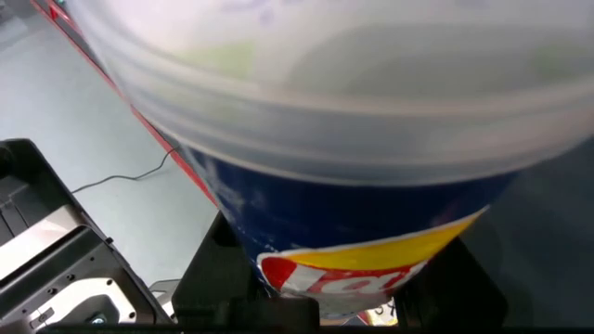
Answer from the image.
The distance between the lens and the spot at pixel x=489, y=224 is 9.3 inches.
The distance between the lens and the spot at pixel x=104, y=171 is 58.3 inches.
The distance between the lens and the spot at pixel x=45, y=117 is 68.1 inches.
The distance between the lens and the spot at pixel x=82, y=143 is 62.5 inches.
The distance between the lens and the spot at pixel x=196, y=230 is 49.7 inches.
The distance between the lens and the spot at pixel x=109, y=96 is 66.9 inches.
